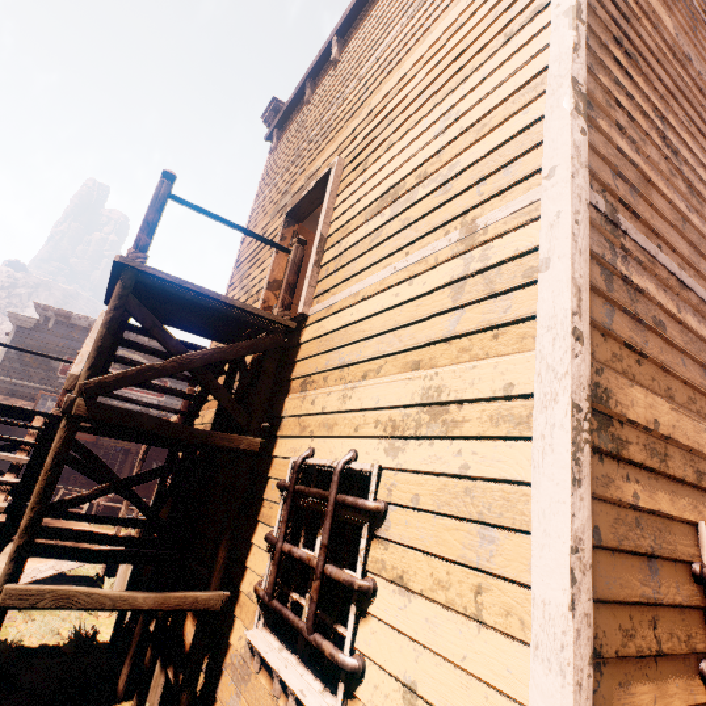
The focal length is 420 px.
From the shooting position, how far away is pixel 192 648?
3.89 meters

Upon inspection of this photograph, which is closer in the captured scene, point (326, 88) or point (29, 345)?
point (326, 88)

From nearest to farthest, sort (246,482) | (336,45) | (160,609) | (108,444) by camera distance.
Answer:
(160,609), (246,482), (336,45), (108,444)

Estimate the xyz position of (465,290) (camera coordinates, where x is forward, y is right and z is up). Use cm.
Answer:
(280, 75, 42)

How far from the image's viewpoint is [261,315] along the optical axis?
15.3 feet

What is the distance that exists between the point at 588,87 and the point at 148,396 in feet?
75.9

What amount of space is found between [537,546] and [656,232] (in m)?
2.38

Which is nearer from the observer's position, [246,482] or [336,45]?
[246,482]

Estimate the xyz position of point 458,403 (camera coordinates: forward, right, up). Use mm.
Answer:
(2548, 635, -301)

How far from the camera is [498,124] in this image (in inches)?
120

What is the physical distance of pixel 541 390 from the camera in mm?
2077

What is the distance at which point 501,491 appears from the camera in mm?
2123

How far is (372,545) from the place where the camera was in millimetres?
2794

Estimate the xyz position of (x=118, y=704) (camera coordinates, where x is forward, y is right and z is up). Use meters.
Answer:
(5.60, -3.07, -4.59)

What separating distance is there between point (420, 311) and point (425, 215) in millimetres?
928

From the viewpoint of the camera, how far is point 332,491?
309 cm

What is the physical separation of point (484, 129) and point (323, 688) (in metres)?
4.08

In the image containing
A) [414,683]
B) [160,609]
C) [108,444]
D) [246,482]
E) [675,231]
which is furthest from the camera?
[108,444]

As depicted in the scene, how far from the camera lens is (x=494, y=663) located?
6.20 feet

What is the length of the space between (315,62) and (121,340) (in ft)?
22.3

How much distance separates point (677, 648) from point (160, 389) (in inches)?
235

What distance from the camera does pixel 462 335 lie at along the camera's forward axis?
2.69 metres

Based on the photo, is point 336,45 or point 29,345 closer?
point 336,45
